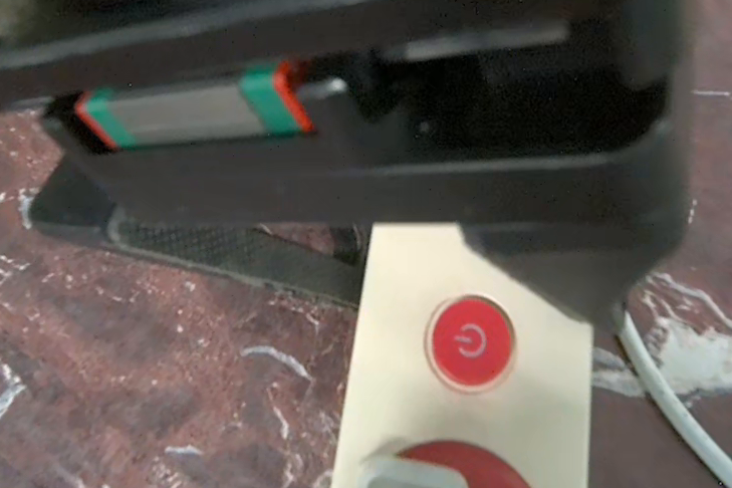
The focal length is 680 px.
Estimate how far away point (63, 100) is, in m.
0.080
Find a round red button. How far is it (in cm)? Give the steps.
Pixel: (468, 343)
Opposite edges: (436, 369), (507, 315)
Span in pixels = √((507 − 436)² + (369 − 315)²) = 89 px
Real span ≈ 1.6 cm
Depth = focal length × real span ÷ span in pixels = 680 × 1.6 ÷ 89 = 12.2 cm
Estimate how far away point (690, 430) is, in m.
0.150
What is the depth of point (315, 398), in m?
0.158
